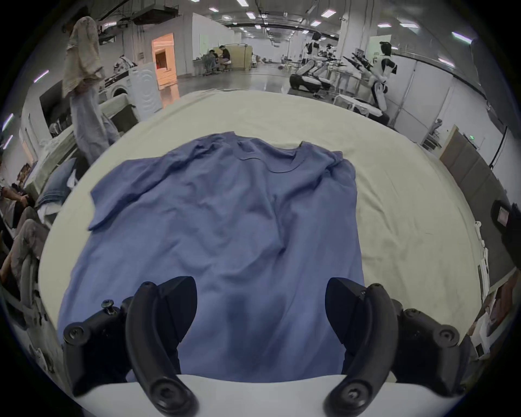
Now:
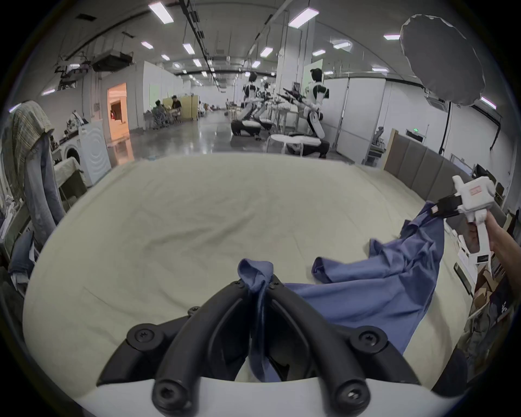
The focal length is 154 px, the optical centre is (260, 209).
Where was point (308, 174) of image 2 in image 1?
[384, 136]
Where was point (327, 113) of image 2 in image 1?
[391, 88]
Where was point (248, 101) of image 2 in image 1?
[310, 58]
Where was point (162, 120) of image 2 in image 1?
[213, 67]
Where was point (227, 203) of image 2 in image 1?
[329, 135]
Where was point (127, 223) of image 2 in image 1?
[226, 132]
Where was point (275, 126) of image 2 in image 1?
[333, 88]
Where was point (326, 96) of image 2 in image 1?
[394, 71]
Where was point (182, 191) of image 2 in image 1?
[280, 117]
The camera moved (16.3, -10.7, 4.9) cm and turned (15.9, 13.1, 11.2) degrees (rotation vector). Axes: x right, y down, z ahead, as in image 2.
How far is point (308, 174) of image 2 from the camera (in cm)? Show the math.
Same point in image 1: (384, 136)
Lens distortion: too large to triangulate
Depth by eye ≈ 67.3 cm
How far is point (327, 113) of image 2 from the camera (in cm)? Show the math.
Same point in image 1: (391, 88)
Lens distortion: too large to triangulate
Depth by eye ≈ 315.6 cm
